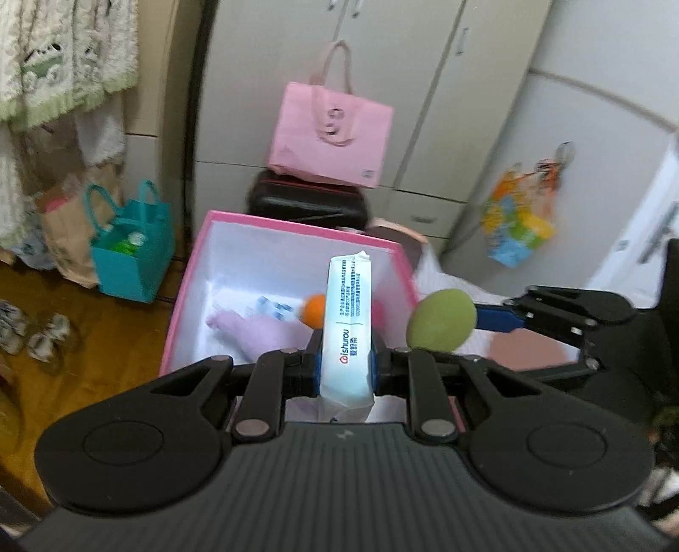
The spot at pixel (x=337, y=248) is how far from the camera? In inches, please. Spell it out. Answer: Thirteen inches
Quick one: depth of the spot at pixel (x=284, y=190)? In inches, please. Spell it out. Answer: Thirty-four inches
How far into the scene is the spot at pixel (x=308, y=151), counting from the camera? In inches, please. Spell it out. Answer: Thirty-three inches
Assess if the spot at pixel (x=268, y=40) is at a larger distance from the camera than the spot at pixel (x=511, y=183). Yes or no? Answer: No
